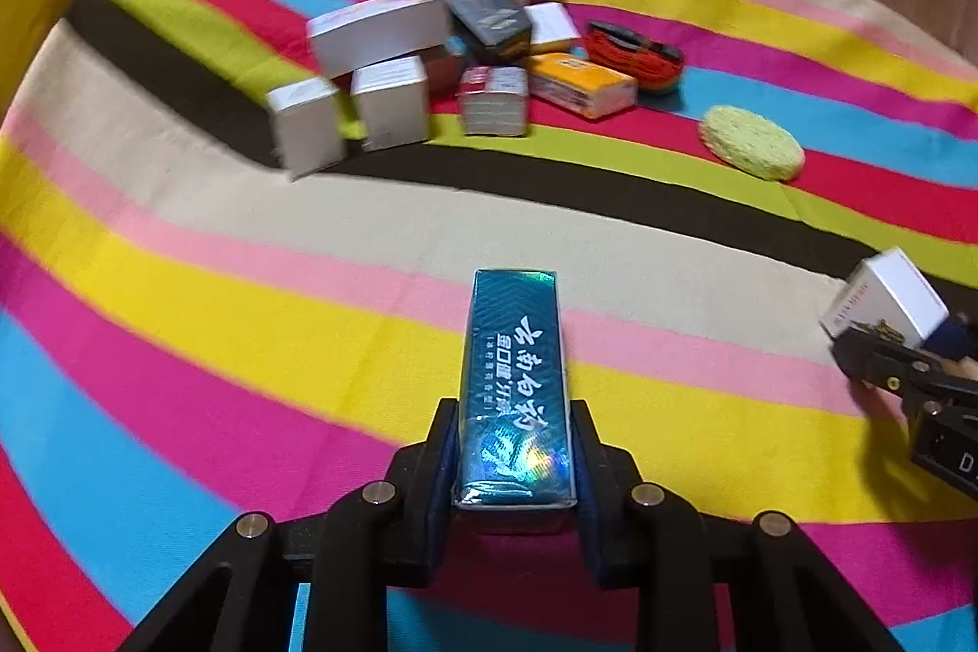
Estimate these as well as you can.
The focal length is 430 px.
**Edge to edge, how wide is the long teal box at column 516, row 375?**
1.1 inches

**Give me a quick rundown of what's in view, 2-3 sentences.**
A black two-jaw gripper is holding a shiny teal box with Chinese lettering over a brightly striped cloth. Several small boxes, a pale green sponge-like oval and a red and black bundle sit toward the back. On the right, another black gripper is at a small white box.

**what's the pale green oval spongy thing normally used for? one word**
Cleaning

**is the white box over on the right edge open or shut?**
It looks shut.

